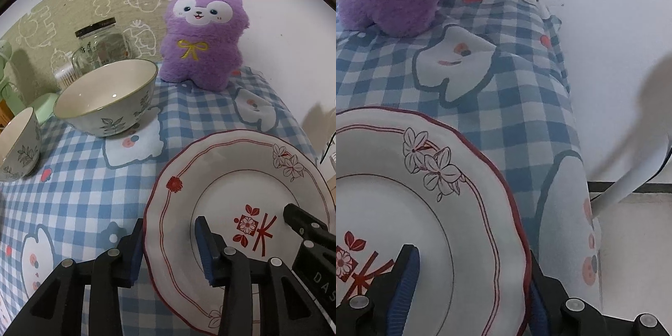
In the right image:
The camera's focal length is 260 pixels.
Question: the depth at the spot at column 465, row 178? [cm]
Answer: 11.6cm

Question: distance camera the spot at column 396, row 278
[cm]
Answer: 8.3cm

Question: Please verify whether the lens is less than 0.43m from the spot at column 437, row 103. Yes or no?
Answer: Yes

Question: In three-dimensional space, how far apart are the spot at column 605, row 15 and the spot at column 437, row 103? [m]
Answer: 0.320m

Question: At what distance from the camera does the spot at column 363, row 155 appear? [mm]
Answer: 127mm

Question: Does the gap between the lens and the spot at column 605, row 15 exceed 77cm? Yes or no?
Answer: No

